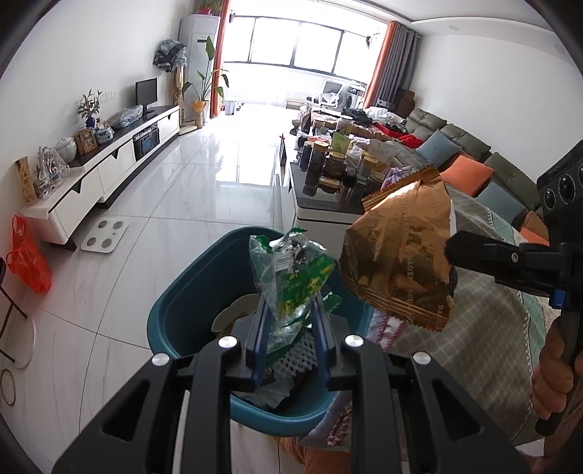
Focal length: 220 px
What is the depth value of pixel (x=237, y=60)?
(A) 3.24 metres
(B) 0.90 metres
(C) 1.71 metres
(D) 6.14 metres
A
Need depth of pixel (x=208, y=88) from the camera.
(A) 1.15 metres
(B) 2.36 metres
B
How far off is pixel (x=314, y=57) from pixel (x=407, y=143)?
(A) 3.05 metres
(B) 6.01 metres
A
